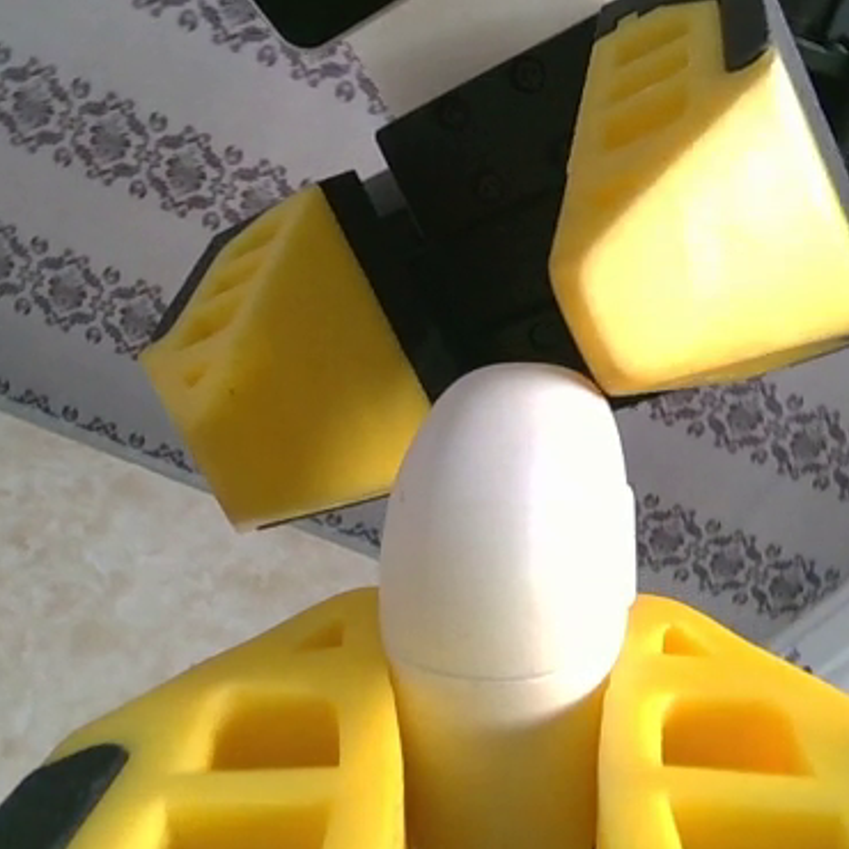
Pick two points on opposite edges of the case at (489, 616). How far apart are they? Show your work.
True size ≈ 2.1 cm
Opposite edges: (379, 616), (629, 616)
Size in the image = 629 - 379 = 250 px
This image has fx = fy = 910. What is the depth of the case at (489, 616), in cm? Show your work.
Distance from the camera = focal length · true size / size in the image = 910 · 2.1 / 250 = 7.6 cm
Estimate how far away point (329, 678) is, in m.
0.071
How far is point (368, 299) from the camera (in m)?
0.157
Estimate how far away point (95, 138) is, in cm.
66.9
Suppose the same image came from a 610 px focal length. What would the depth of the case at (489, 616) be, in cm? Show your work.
Distance from the camera = focal length · true size / size in the image = 610 · 2.1 / 250 = 5.1 cm
